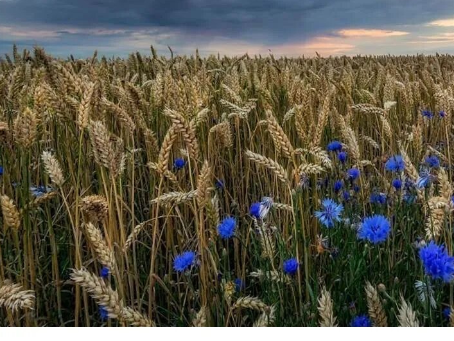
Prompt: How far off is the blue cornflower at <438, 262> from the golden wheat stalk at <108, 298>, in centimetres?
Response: 31.4

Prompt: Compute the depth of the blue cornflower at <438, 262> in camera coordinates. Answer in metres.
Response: 0.651

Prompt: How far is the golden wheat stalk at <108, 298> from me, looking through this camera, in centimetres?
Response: 61.4

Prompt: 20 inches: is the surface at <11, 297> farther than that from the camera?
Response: Yes.

